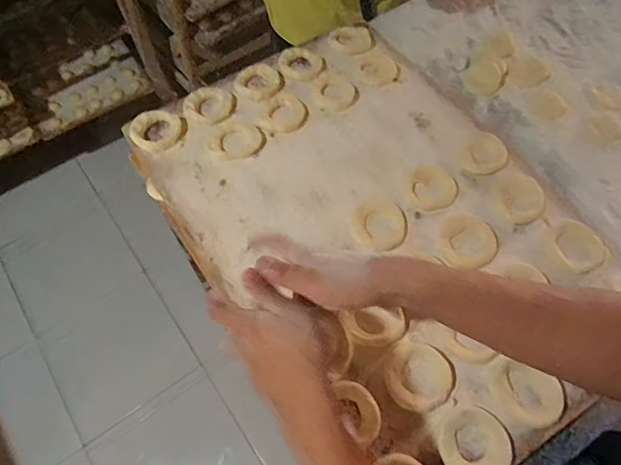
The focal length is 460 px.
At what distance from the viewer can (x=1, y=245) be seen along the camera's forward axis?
1.641 meters

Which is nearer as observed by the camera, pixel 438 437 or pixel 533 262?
pixel 438 437

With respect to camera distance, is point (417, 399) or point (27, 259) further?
point (27, 259)

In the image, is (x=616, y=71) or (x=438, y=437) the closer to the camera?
(x=438, y=437)

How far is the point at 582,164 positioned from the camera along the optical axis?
2.107ft

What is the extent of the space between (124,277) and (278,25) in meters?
1.308

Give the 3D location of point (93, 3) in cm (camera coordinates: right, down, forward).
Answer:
(-78.3, -82.2, 162.7)

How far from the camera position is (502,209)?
0.576m

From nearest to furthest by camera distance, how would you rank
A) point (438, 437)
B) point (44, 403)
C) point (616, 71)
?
1. point (438, 437)
2. point (616, 71)
3. point (44, 403)

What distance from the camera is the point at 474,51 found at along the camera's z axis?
2.471 feet

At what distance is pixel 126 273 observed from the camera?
1.846 meters

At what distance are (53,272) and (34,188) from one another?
33.2cm

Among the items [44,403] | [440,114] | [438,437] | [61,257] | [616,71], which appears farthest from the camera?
[61,257]

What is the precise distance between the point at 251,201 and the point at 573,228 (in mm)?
393

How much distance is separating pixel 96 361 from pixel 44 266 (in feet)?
1.366

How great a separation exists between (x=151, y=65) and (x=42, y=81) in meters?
0.437

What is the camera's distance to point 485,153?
0.621 meters

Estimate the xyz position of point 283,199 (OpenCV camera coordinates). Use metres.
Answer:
(-0.036, -0.042, 0.588)

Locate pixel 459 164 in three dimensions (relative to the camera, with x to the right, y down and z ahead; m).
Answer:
(0.194, -0.089, 0.611)

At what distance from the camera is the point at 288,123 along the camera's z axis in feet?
2.093

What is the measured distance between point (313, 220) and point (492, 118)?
0.322 m

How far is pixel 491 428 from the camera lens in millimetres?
455

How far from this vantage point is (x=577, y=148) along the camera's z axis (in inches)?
25.85
